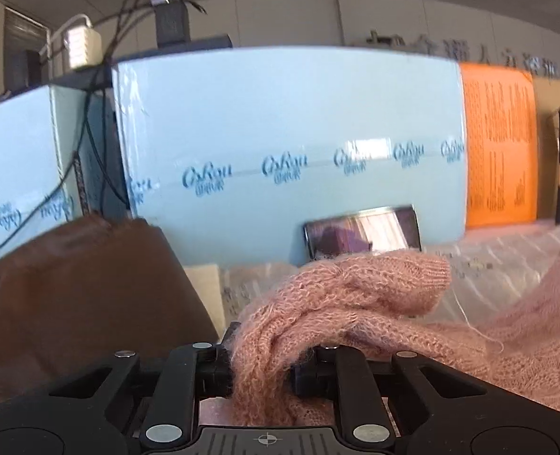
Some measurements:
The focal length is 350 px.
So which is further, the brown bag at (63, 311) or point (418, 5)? point (418, 5)
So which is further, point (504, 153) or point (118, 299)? point (504, 153)
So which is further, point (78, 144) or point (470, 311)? point (78, 144)
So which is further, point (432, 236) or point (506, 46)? point (506, 46)
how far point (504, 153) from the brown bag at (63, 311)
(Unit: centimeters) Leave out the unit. 67.2
